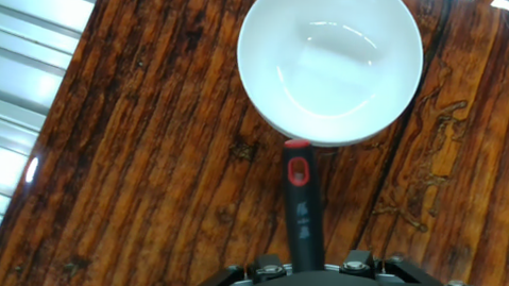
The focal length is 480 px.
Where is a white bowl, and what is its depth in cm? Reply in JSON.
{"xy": [329, 53], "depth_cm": 46.4}
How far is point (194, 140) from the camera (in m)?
0.452
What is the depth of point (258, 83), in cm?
41.4
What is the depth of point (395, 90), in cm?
42.2
